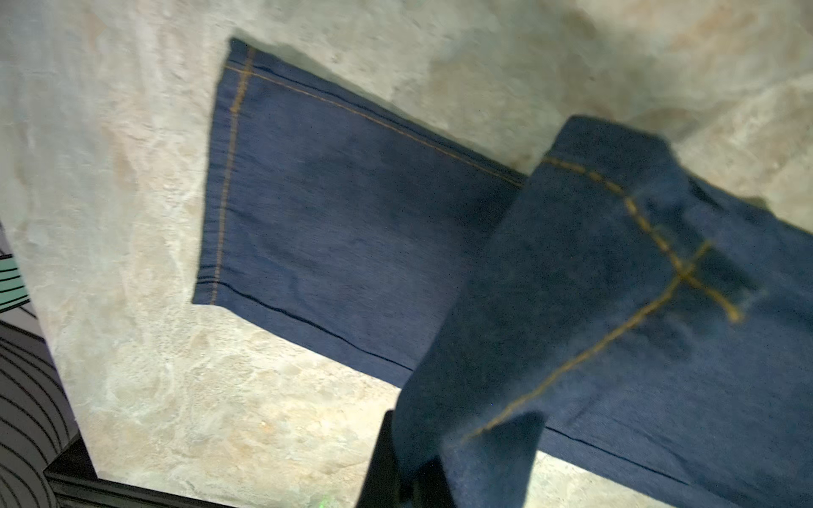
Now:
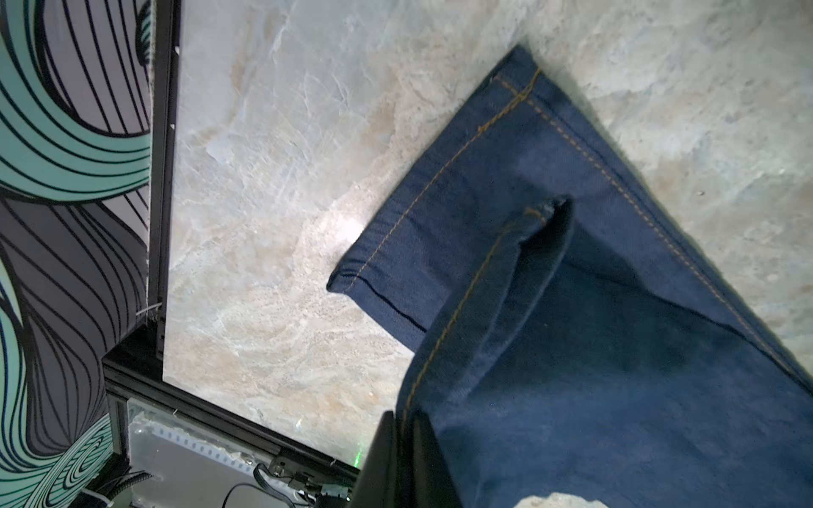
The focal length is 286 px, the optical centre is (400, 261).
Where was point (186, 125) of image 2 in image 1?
[8, 227]
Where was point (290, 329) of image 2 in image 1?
[164, 377]
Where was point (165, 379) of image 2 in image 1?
[99, 474]
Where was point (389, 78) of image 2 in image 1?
[108, 134]
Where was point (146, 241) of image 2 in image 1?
hidden
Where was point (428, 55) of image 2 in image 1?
[122, 107]
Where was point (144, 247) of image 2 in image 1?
hidden
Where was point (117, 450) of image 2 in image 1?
out of view
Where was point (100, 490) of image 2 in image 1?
out of view
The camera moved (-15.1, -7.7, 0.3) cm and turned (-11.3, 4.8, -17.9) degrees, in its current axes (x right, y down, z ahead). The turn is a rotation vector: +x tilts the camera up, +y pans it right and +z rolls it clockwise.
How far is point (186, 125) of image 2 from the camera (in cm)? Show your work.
Match in image 1: (8, 227)
Lens distortion: small, but non-square pixels can throw off triangulation
Estimated depth ≈ 16.2 cm
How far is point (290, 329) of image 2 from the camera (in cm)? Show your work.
Match in image 1: (164, 377)
Lens distortion: small
Corrected for the turn = (164, 377) rotated by (11.3, -4.8, 17.9) degrees = (113, 239)
Shift in x = 113 - 290 = -177 px
Pixels from centre = 113 - 400 = -287 px
Depth = (focal length · move right - pixels from centre · move ahead) / shift = (286 · (-15.1) - (-287) · 0.3) / (-177) = (-4318.6 - (-86.1)) / (-177) = -4232.5 / (-177) = 23.9 cm
